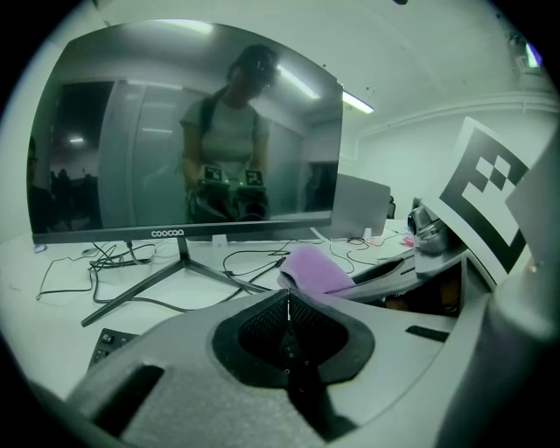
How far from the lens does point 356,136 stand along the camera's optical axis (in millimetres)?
3063

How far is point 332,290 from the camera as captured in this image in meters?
0.11

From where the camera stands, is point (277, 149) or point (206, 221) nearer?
point (206, 221)

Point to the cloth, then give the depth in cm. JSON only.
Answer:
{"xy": [314, 266], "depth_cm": 12.3}

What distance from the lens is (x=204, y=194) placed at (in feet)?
0.52

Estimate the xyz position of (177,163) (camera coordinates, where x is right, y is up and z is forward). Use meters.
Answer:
(-0.134, 0.075, 0.129)

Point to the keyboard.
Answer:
(109, 343)

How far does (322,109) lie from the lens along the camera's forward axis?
0.21 metres

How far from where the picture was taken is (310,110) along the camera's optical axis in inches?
7.91

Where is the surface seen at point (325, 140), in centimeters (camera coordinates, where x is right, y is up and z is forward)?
(8.3, 16.9, 23.7)

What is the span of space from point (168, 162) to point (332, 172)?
0.940ft

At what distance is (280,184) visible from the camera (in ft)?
0.70

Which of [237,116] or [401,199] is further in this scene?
[401,199]

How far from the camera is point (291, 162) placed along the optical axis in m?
0.21

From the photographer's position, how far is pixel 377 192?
0.48 meters

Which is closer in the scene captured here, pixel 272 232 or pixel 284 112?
pixel 284 112

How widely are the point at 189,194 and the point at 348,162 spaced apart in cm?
402.7

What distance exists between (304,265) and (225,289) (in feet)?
0.51

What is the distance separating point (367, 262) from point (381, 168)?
343.3cm
